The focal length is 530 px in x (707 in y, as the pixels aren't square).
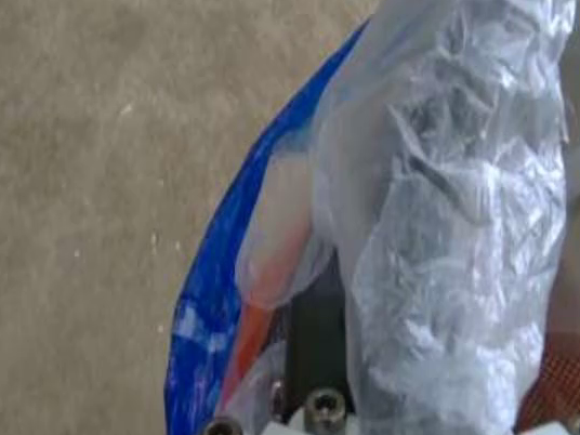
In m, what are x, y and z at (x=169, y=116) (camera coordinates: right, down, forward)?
(-0.133, -0.084, 0.617)

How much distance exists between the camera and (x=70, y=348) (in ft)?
1.550

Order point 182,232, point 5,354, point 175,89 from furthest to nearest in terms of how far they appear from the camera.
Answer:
point 175,89, point 182,232, point 5,354

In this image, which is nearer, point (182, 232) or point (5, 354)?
point (5, 354)

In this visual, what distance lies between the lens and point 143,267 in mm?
532

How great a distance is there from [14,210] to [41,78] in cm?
12.0

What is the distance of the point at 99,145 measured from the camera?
1.853 ft

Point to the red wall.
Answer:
(256, 313)

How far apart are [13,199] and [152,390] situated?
0.182 m

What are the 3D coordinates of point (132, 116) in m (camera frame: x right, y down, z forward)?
(-0.168, -0.081, 0.597)

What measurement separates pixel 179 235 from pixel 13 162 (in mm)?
160

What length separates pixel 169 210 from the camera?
22.40 inches

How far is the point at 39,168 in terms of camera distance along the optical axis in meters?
0.528

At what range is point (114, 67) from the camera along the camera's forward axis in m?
0.611

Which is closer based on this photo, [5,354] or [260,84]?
[5,354]

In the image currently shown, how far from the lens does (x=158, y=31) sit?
2.161 ft

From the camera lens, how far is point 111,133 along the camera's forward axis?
577 millimetres

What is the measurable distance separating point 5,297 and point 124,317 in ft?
0.324
